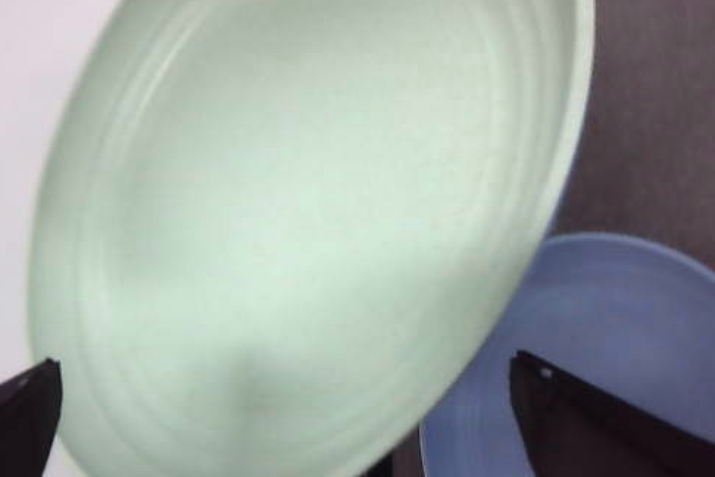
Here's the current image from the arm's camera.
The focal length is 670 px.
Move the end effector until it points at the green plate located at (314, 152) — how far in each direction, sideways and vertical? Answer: Right by 0.8 cm, then up by 2.5 cm
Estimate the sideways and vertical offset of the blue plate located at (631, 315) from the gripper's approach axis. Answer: Right by 16.5 cm, then down by 7.4 cm
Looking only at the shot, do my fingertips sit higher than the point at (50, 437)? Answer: Yes
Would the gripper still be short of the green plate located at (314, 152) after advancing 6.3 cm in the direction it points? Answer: Yes
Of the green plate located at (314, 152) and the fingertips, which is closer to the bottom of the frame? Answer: The fingertips
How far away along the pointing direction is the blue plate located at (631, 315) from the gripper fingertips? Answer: About 17.5 cm
